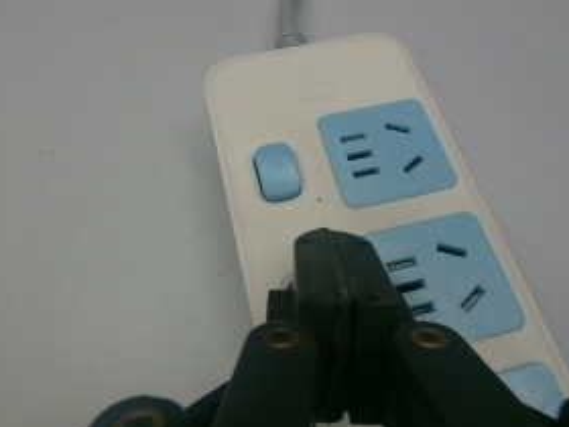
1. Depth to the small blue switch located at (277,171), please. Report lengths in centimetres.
Approx. 12.6 centimetres
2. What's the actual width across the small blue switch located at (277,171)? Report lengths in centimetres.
Approx. 1.2 centimetres
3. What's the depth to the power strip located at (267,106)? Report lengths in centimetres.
Approx. 13.9 centimetres
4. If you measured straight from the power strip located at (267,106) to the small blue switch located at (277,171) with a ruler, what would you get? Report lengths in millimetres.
Approx. 26 millimetres
